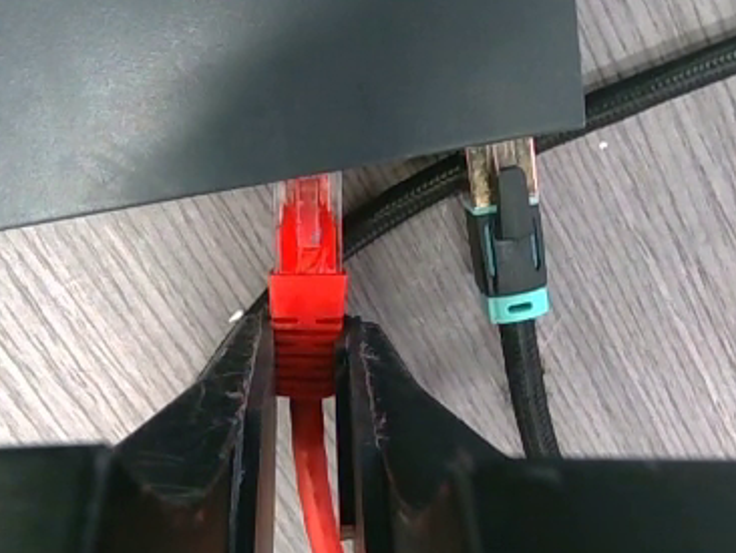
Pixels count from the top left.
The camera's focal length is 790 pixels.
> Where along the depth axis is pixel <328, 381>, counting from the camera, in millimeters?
135 millimeters or so.
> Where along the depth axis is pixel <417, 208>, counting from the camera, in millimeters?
149 millimeters or so.
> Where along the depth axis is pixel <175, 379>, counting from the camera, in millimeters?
159 millimeters or so.
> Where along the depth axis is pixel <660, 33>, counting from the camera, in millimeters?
145 millimeters or so.
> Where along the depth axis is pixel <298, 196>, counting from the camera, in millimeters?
130 millimeters or so.
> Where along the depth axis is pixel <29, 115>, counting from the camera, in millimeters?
116 millimeters or so.
